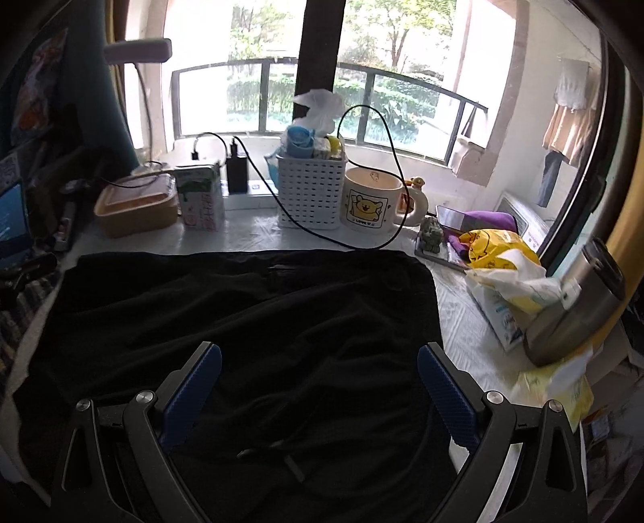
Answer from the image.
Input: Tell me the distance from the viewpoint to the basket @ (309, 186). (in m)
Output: Roughly 0.346 m from the viewpoint.
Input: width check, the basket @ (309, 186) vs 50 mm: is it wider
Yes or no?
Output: yes
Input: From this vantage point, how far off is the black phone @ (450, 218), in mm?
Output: Close to 423 mm.
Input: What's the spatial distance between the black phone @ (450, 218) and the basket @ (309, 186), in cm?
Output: Roughly 28.0 cm in a straight line.
